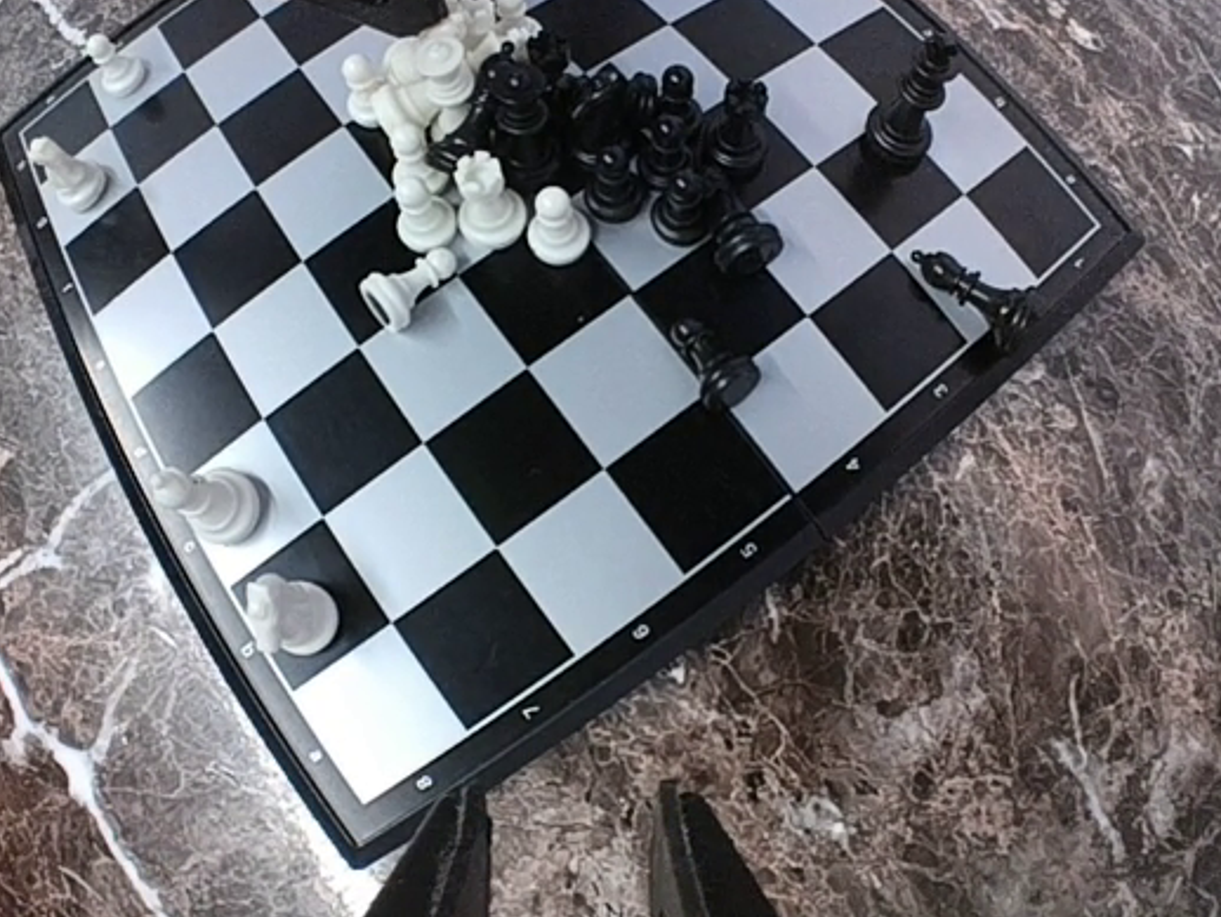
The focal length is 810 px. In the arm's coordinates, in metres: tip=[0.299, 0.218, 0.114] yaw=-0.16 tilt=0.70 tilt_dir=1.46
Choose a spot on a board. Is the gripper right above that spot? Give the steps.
Board: pixel (519, 500)
Spot straight below the gripper: (589, 729)
Offset right in the picture ≈ -0.015 m
Offset up in the picture ≈ 0.056 m
Picture right, in the arm's axes = (cos(yaw), sin(yaw)) = (cos(-0.16), sin(-0.16)) = (0.987, -0.159)
Picture up, in the arm's axes = (-sin(yaw), cos(yaw)) = (0.159, 0.987)
Move = offset right × picture right + offset up × picture up = -0.015 × (0.987, -0.159) + 0.056 × (0.159, 0.987) = (-0.006, 0.058) m
New position = tip + move = (0.299, 0.218) + (-0.006, 0.058) = (0.293, 0.276) m
Distance to move = √((-0.006)² + 0.058²) = 0.058 m
Lined up (within 0.02 m)? 0.058 ≥ 0.02, so no
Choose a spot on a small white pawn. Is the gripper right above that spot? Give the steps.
Small white pawn: pixel (220, 500)
Spot straight below the gripper: (589, 729)
Offset right in the picture ≈ -0.089 m
Offset up in the picture ≈ 0.055 m
Picture right, in the arm's axes = (cos(yaw), sin(yaw)) = (cos(-0.16), sin(-0.16)) = (0.987, -0.159)
Picture up, in the arm's axes = (-sin(yaw), cos(yaw)) = (0.159, 0.987)
Move = offset right × picture right + offset up × picture up = -0.089 × (0.987, -0.159) + 0.055 × (0.159, 0.987) = (-0.079, 0.068) m
New position = tip + move = (0.299, 0.218) + (-0.079, 0.068) = (0.220, 0.286) m
Distance to move = √((-0.079)² + 0.068²) = 0.104 m
Lined up (within 0.02 m)? 0.104 ≥ 0.02, so no
